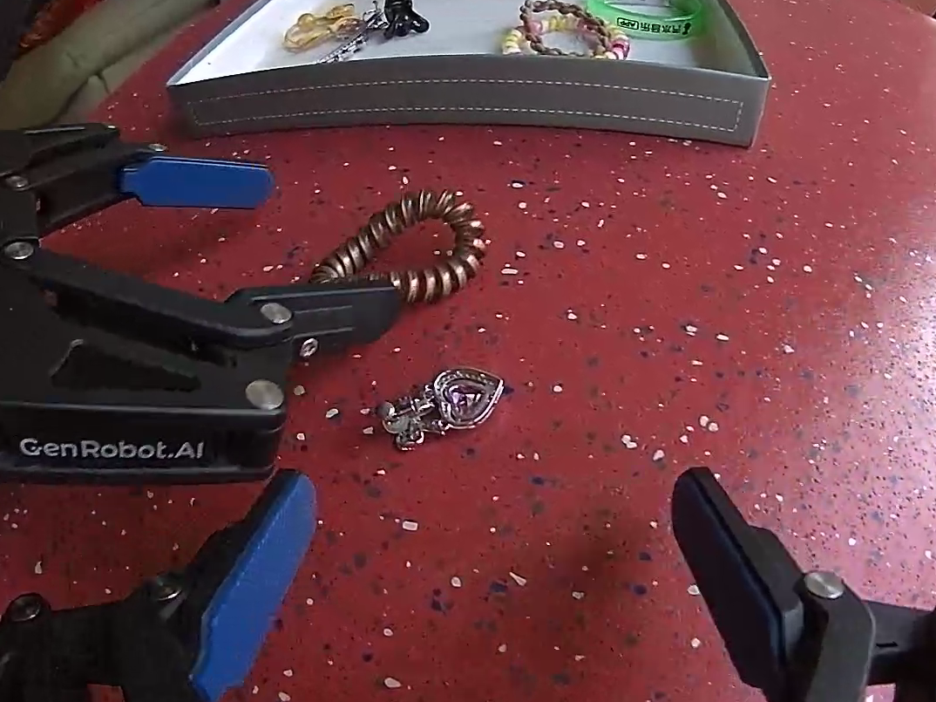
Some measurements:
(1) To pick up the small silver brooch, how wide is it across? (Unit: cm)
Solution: 1.5
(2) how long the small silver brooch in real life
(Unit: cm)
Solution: 3.5
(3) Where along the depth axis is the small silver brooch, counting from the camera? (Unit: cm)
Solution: 14.9
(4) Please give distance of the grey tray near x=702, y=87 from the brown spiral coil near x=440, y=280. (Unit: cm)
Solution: 13.6
